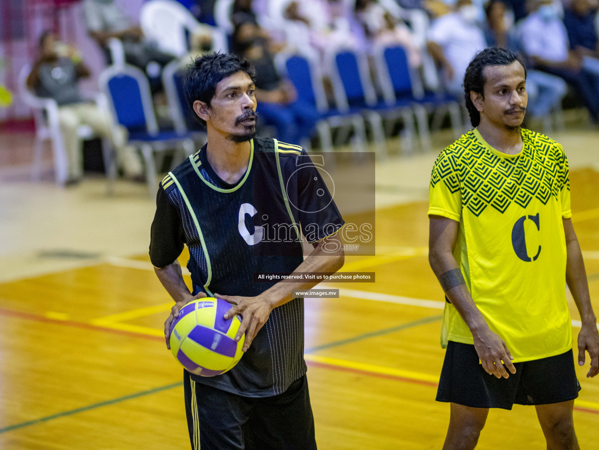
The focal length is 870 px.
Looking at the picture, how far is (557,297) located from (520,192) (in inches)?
14.4

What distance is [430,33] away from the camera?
12.7 metres

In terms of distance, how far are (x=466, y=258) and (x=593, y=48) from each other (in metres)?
12.7

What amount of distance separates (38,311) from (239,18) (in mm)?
5971

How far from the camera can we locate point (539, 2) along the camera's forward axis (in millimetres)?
13906

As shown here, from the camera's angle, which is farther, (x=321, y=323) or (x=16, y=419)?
(x=321, y=323)

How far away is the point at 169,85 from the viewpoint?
10261 millimetres

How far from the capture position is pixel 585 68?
44.7ft

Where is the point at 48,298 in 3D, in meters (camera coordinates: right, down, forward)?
(-1.81, 0.53, 6.36)

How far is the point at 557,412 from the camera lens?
2.79 metres

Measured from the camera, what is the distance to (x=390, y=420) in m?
3.96

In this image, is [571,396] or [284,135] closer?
[571,396]

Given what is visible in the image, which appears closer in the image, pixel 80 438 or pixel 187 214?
pixel 187 214

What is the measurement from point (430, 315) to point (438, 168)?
290 cm

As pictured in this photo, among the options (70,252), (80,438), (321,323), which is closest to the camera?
(80,438)

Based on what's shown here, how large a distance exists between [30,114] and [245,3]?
7.02m

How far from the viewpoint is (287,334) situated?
279cm

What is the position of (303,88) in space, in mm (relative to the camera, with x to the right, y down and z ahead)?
(55, -1709, 10923)

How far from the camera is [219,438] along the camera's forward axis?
2.68m

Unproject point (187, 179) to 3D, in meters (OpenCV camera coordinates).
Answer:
(-0.35, -0.14, 2.75)

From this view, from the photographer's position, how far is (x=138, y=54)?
35.4 feet

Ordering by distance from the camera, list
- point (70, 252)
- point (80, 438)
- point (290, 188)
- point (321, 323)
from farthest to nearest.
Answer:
point (70, 252), point (321, 323), point (80, 438), point (290, 188)

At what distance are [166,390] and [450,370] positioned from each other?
2.08m
